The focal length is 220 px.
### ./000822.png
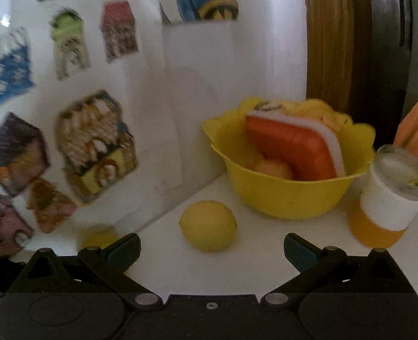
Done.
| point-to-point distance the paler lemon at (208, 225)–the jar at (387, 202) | 0.189 m |
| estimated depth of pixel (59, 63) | 0.141 m |
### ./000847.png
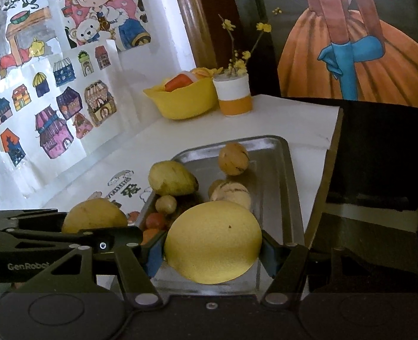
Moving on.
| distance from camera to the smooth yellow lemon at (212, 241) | 0.106 m |
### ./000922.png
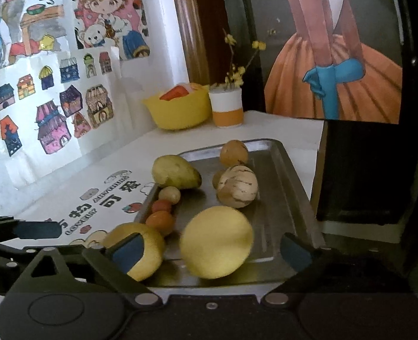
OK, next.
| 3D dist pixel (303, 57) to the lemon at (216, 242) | 0.826 m |
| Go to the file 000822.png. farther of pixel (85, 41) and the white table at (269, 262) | the white table at (269, 262) |
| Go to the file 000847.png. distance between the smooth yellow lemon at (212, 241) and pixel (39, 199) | 0.482 m |
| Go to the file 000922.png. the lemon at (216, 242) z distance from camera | 0.116 m |
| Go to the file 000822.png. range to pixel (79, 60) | 0.155 m |
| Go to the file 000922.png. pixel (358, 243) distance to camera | 0.832 m |
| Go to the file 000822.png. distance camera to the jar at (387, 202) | 0.166 m |
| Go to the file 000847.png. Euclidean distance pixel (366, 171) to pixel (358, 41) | 0.554 m |
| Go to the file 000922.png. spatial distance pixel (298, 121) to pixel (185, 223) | 0.419 m |
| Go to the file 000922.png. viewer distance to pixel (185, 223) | 0.256 m |
